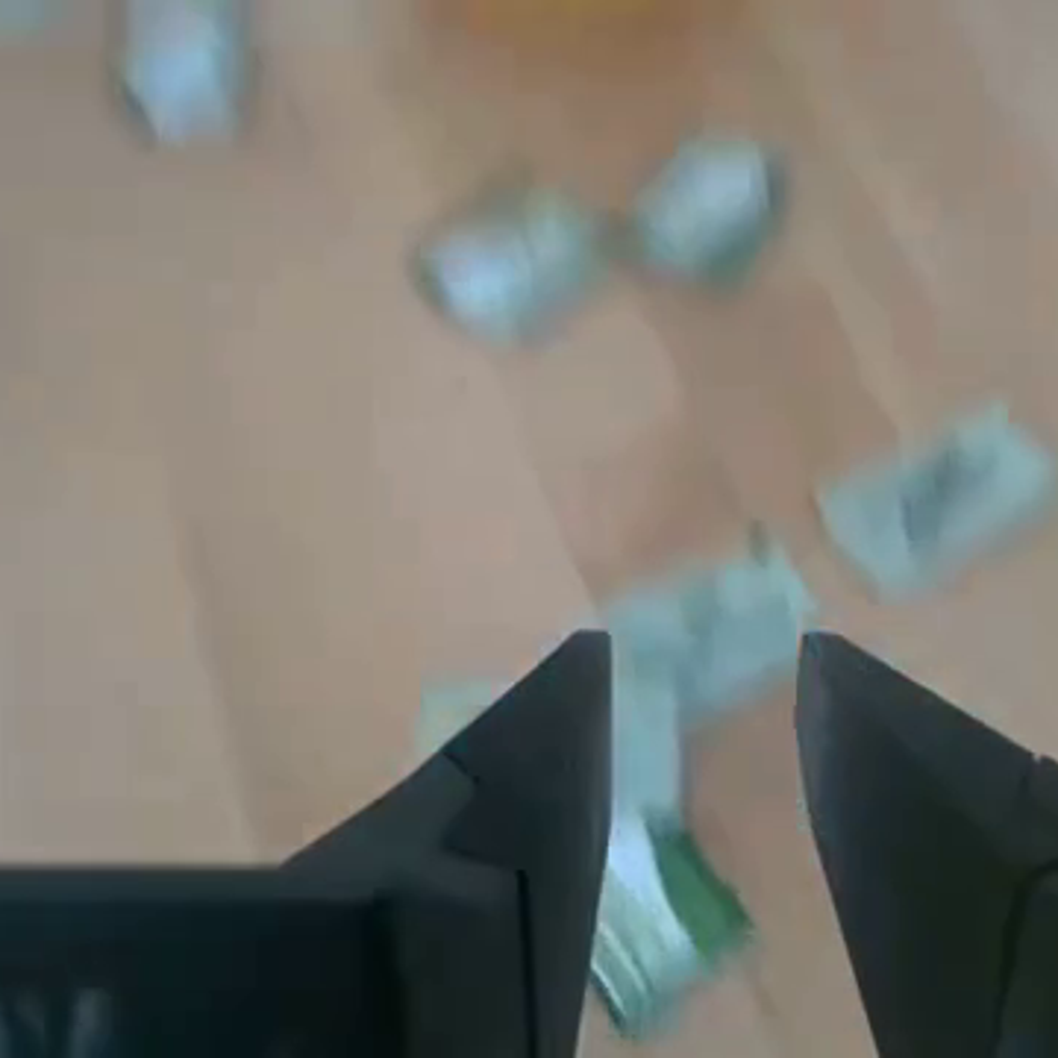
For a two-finger grasp, how wide is the pale green packet at (938, 504) in metres?

About 0.032 m

How far back from the lens is the pale green packet at (938, 504) in metres?

About 0.250 m

